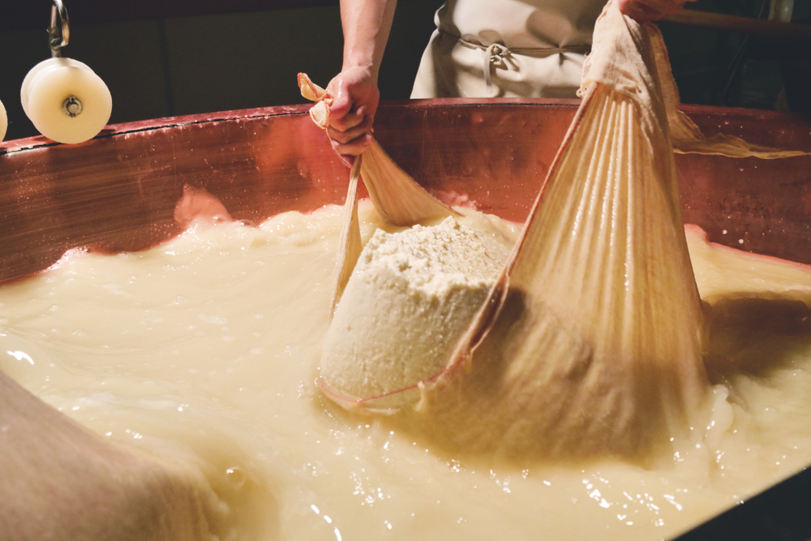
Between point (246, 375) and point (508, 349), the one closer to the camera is point (508, 349).
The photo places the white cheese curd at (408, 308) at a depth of 80.0 cm.
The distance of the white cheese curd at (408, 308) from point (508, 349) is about 11.4 cm.
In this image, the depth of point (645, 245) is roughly 81.3 cm.
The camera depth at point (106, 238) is 120.0 cm.
